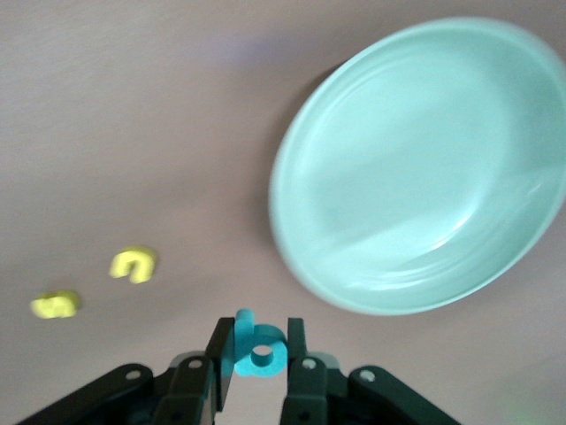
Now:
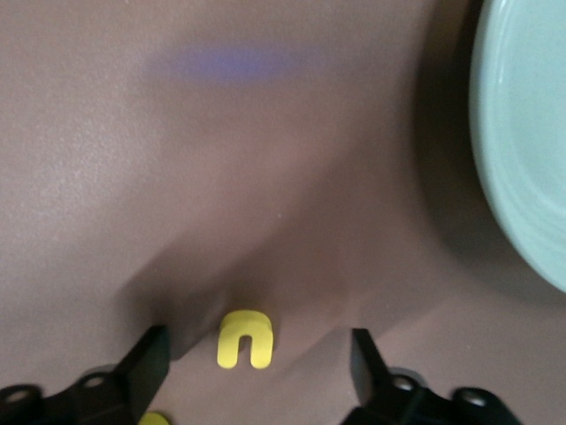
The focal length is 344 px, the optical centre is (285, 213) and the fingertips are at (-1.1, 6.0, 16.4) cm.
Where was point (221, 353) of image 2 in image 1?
[114, 268]
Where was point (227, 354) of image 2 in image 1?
[117, 270]
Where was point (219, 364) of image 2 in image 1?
[109, 275]
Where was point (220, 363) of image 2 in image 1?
[110, 274]
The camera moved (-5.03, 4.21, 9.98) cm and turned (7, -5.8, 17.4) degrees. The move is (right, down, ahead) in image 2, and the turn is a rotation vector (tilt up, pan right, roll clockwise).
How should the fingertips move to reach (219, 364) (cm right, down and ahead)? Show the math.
Match in image 1: (109, 275)
Lens distortion: small
With the camera's turn undone = (109, 275) rotated by (-7, 5.8, -17.4) degrees = (177, 360)
Parallax in x = 177 − 219 = -42 px
Pixels from centre = 177 − 285 = -108 px
Depth = (focal length × move right − pixels from centre × move ahead) / parallax = (344 × (-5.03) − (-108) × 9.98) / (-42) = (-1730.32 − (-1077.84)) / (-42) = -652.48 / (-42) = 15.5 cm
Right of the camera = (x − centre x) × depth / focal length = (219 − 285) × 15.5 / 344 = -3.0 cm
Down from the camera = (y − centre y) × depth / focal length = (364 − 213) × 15.5 / 344 = 6.8 cm
From the fingertips = (right, down, depth) − fingertips = (-3.0, 6.8, 15.5) − (-1.1, 6.0, 16.4) = (-1.9, 0.8, -0.9) cm
Between the fingers? yes
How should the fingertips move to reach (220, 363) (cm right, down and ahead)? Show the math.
Match in image 1: (110, 274)
Lens distortion: small
With the camera's turn undone = (110, 274) rotated by (-7, 5.8, -17.4) degrees = (178, 359)
Parallax in x = 178 − 220 = -42 px
Pixels from centre = 178 − 285 = -107 px
Depth = (focal length × move right − pixels from centre × move ahead) / parallax = (344 × (-5.03) − (-107) × 9.98) / (-42) = (-1730.32 − (-1067.86)) / (-42) = -662.46 / (-42) = 15.8 cm
Right of the camera = (x − centre x) × depth / focal length = (220 − 285) × 15.8 / 344 = -3.0 cm
Down from the camera = (y − centre y) × depth / focal length = (363 − 213) × 15.8 / 344 = 6.9 cm
From the fingertips = (right, down, depth) − fingertips = (-3.0, 6.9, 15.8) − (-1.1, 6.0, 16.4) = (-1.9, 0.9, -0.6) cm
Between the fingers? yes
